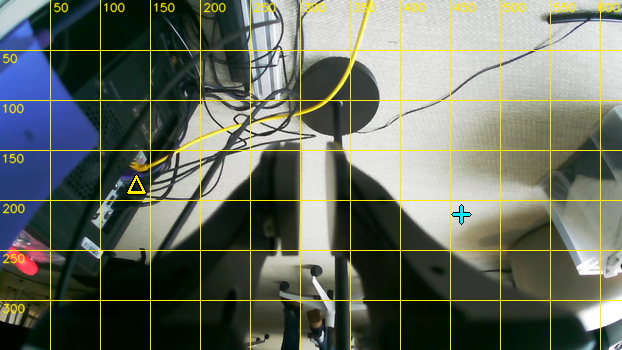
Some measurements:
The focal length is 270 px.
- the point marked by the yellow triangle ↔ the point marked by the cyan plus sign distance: 117.0 cm
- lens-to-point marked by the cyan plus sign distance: 113.9 cm
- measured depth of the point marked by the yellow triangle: 49.3 cm
